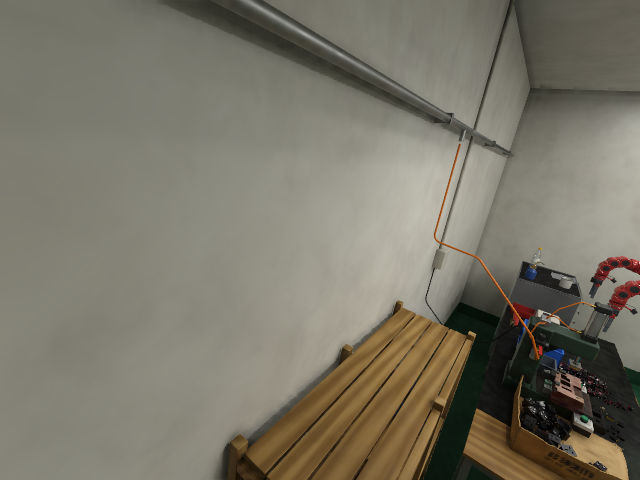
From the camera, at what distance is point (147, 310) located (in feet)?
1.480

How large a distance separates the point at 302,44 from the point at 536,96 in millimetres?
3729

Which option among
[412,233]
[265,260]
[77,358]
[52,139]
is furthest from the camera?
[412,233]

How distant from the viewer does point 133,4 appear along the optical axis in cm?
32.9

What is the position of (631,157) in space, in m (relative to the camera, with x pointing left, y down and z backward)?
(-2.911, -0.771, -2.830)

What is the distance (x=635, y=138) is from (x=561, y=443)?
9.750 ft

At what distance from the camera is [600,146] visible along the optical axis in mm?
2941

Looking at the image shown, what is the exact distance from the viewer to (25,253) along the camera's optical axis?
0.319 meters

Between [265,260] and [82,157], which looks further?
[265,260]

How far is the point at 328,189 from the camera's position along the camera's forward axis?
0.738m

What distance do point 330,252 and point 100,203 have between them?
565 millimetres

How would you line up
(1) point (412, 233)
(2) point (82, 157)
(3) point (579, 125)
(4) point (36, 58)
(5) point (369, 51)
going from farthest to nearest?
(3) point (579, 125) → (1) point (412, 233) → (5) point (369, 51) → (2) point (82, 157) → (4) point (36, 58)

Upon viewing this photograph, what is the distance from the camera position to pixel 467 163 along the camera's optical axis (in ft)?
6.155

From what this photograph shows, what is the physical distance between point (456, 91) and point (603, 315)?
123.3 cm

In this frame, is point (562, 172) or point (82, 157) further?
point (562, 172)

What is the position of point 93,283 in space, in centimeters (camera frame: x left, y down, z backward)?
(28.5, 5.5, -38.1)

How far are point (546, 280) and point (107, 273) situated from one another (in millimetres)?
3374

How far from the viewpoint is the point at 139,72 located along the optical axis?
0.352 metres

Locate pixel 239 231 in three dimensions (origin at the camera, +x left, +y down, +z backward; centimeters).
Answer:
(14.6, -1.5, -54.9)

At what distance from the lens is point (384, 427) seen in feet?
2.755

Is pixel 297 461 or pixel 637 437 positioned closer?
pixel 297 461

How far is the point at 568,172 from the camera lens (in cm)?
311.4

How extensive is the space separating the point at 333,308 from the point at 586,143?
3.497m
